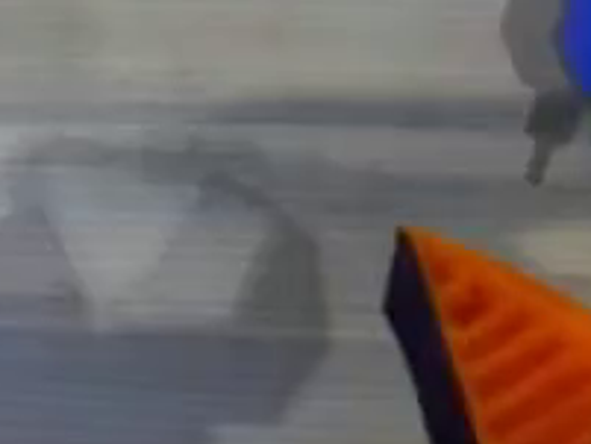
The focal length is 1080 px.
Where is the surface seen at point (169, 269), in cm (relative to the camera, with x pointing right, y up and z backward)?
(-3.5, -1.3, -29.5)

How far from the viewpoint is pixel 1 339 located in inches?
11.44

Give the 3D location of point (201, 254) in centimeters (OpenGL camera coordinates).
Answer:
(-2.6, -0.9, -29.6)

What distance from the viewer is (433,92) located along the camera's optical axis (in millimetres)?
301

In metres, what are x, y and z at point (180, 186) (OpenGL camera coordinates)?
(-0.032, 0.010, -0.294)

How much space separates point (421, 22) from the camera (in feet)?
0.981

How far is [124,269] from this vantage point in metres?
0.294

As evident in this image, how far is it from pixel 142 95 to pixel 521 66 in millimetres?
103

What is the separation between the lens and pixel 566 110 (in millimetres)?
305

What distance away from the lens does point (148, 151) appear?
0.959ft

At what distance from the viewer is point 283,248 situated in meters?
0.298

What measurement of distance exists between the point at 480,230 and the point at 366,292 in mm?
35

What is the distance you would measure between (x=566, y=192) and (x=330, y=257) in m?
0.066

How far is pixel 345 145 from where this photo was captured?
299 millimetres

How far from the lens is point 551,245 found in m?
0.307
